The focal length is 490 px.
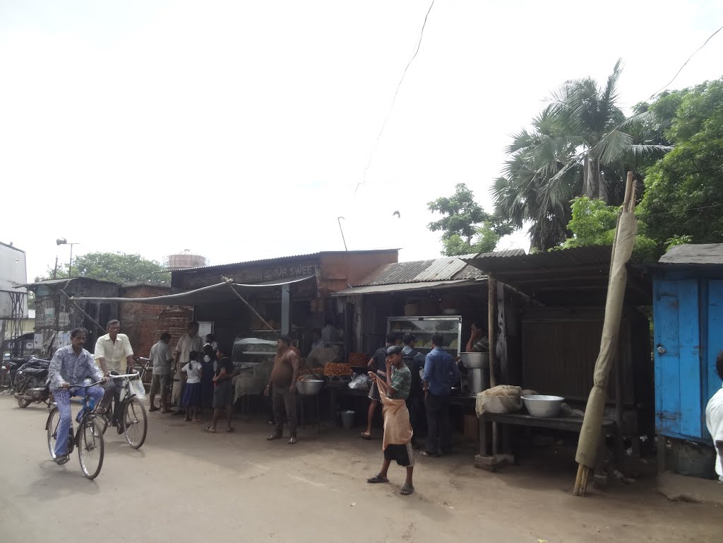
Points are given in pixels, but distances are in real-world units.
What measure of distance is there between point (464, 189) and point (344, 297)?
1416 cm

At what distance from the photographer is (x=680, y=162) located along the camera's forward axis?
11.4m

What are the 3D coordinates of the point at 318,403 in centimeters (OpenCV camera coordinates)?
(-87, 264, 989)

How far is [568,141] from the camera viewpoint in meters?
17.5

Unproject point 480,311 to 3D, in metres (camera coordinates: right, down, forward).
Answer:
(2.48, 0.83, 10.26)

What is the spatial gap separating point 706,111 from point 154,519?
44.2 feet

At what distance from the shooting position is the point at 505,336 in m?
7.77

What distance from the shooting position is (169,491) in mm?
5812

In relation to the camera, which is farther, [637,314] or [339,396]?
[339,396]

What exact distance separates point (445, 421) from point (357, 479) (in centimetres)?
198

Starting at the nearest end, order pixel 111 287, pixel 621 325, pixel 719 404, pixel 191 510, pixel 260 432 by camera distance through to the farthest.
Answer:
pixel 719 404, pixel 191 510, pixel 621 325, pixel 260 432, pixel 111 287

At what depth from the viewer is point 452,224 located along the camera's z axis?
23422 millimetres

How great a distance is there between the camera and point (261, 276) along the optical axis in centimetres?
1307

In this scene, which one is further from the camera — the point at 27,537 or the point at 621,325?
the point at 621,325

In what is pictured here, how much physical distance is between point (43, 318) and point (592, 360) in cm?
1823

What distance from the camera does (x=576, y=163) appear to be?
17188mm

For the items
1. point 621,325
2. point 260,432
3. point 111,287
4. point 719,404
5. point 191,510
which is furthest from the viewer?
point 111,287

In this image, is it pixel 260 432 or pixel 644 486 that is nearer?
pixel 644 486

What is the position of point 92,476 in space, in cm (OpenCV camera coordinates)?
(-330, 252, 605)

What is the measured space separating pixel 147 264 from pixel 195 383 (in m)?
33.7

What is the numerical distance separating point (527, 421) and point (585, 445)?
109 cm

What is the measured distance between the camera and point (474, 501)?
5.66m

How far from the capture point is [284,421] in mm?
10719
